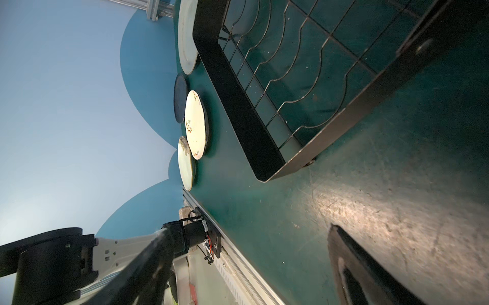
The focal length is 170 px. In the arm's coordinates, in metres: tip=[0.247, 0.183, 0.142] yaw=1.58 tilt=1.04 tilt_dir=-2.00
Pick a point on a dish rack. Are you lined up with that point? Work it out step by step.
Dish rack: pixel (304, 62)
Where the gripper would land if it went straight down: (358, 186)
Error right in the picture ≈ -0.061 m
Error up in the picture ≈ 0.125 m
Picture right, in the arm's axes = (cos(yaw), sin(yaw)) = (cos(1.58), sin(1.58)) = (-0.009, 1.000)
Picture up, in the arm's axes = (-sin(yaw), cos(yaw)) = (-1.000, -0.009)
Move = error right * picture right + error up * picture up = -0.061 * (-0.009, 1.000) + 0.125 * (-1.000, -0.009) = (-0.124, -0.062) m
Goal = tip + move = (0.247, 0.183) + (-0.124, -0.062) = (0.123, 0.121) m
Distance to move = sqrt((-0.124)^2 + (-0.062)^2) = 0.139 m
Lined up (within 0.02 m)? 0.139 >= 0.02, so no
